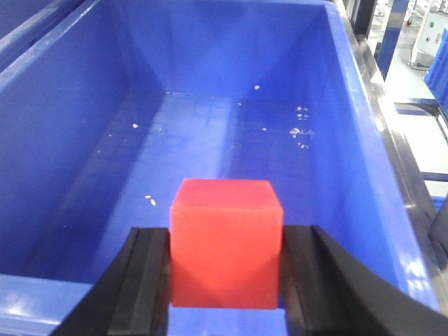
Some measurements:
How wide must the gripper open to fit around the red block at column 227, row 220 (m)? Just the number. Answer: 0.033
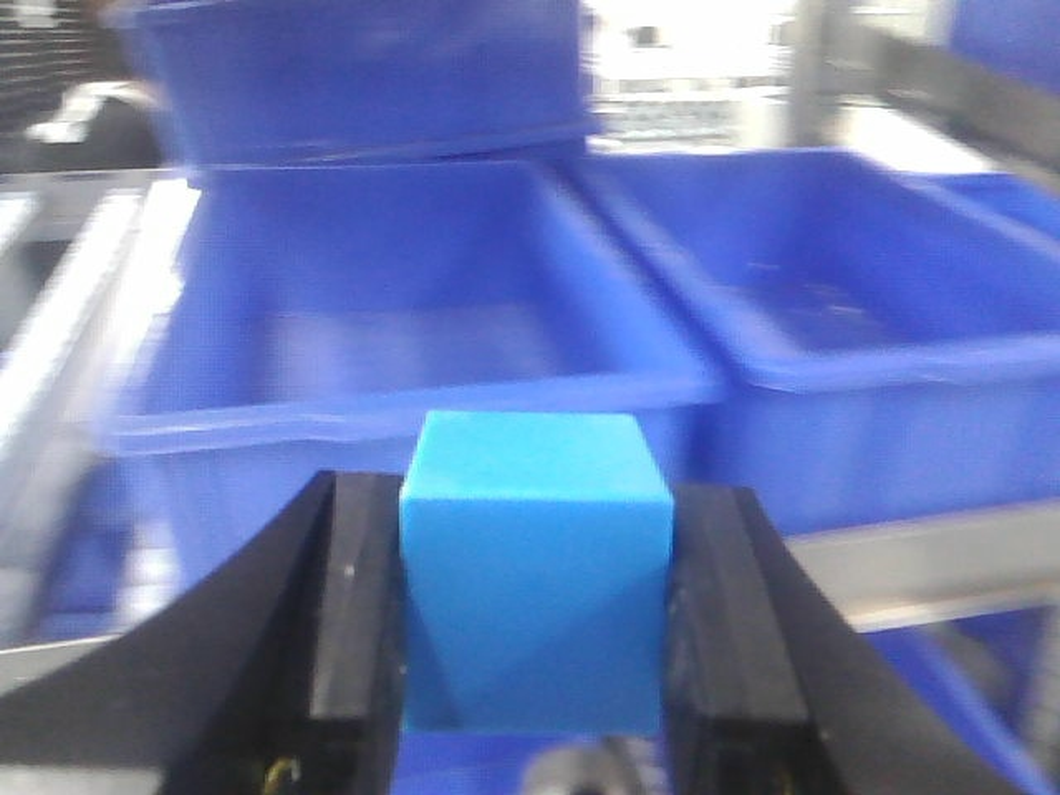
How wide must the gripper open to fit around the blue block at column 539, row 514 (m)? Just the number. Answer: 0.033
